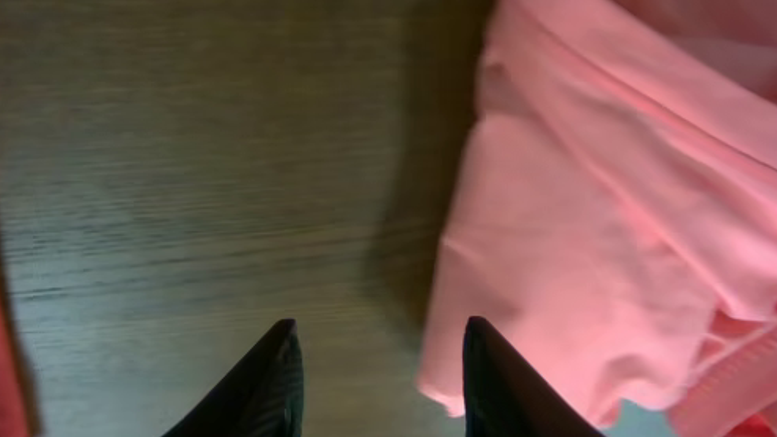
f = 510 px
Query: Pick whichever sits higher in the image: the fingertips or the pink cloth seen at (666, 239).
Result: The pink cloth seen at (666, 239) is higher in the image.
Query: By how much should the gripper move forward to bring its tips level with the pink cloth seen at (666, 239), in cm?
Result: It's 7 cm.
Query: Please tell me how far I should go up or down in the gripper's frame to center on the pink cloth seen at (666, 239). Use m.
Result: The up/down offset of the pink cloth seen at (666, 239) from the tool axis, in the gripper's frame, is 0.03 m down.
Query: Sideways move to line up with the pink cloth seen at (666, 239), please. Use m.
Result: For the pink cloth seen at (666, 239): 0.10 m right.
